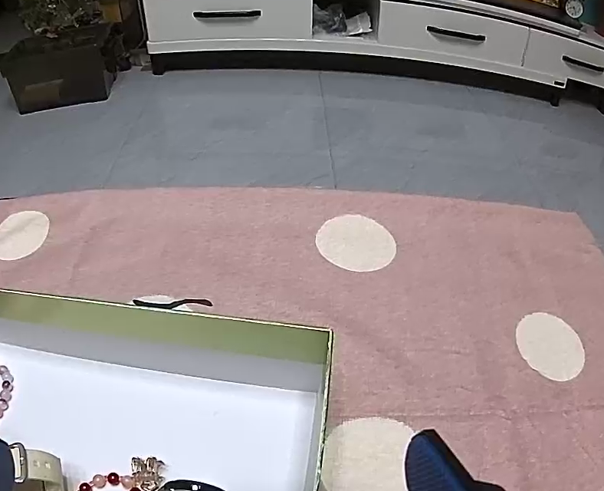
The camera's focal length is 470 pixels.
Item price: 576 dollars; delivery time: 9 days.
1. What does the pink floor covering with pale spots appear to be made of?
Woven textile fabric
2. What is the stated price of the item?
The stated price of the item is 576 dollars.
3. Find the distance between point (135, 431) and the camera. Answer in cm. Roughly is fine. Return JSON.
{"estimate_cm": 28}
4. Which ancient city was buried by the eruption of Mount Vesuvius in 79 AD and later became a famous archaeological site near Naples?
The city was Pompeii.
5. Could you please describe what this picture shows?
An open box holding beaded jewelry and a watch is seen above a pink rug with cream spots, with a grey floor, a potted plant and a white cabinet with drawers in the background.
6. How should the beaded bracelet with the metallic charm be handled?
Lift it gently by the beads, without pulling on the string or the charm.
